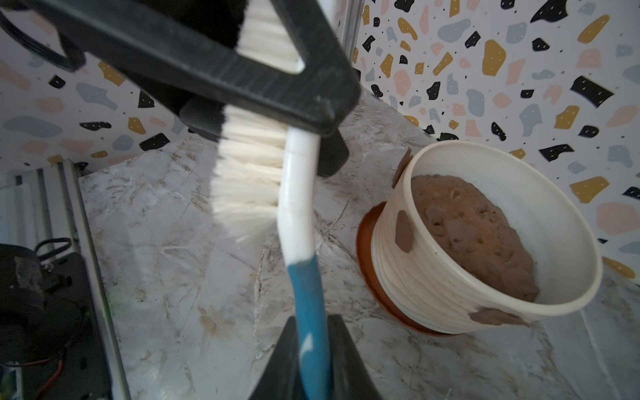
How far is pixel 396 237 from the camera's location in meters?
0.254

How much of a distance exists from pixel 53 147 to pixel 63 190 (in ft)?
0.271

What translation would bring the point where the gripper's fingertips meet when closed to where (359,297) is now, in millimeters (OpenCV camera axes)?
(67, 91, 250)

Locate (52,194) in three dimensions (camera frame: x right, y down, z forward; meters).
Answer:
(-0.464, -0.006, 0.394)

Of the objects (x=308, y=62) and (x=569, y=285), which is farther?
(x=569, y=285)

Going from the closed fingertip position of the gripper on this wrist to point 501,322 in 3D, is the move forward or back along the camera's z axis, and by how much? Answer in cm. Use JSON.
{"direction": "forward", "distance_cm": 11.0}

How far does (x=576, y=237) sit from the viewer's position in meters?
0.246

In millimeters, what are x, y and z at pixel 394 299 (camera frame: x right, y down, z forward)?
(109, 129, 307)

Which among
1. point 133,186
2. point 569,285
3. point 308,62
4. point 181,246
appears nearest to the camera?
point 308,62

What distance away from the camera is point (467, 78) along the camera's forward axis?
0.502 meters

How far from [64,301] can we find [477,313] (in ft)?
1.578

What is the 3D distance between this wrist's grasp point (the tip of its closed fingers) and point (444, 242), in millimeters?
250

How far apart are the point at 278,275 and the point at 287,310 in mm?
51

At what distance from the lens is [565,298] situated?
0.677ft

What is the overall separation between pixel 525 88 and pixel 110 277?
78.2 cm

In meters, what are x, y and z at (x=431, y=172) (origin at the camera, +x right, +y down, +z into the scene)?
(0.175, -0.036, 0.339)

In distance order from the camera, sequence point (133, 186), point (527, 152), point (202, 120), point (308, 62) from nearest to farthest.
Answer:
point (308, 62)
point (202, 120)
point (133, 186)
point (527, 152)

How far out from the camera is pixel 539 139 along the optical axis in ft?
1.470

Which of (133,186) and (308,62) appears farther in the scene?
(133,186)

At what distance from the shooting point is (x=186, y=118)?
0.100 m

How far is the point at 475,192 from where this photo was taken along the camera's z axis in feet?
1.096

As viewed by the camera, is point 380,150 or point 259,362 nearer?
point 259,362

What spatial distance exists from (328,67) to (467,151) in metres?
0.327

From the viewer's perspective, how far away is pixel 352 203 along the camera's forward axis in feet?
1.454

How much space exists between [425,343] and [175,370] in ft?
1.092

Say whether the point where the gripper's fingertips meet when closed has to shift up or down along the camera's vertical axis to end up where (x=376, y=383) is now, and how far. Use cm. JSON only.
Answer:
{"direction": "down", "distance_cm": 17.1}

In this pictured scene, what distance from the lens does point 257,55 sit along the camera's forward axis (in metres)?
0.063
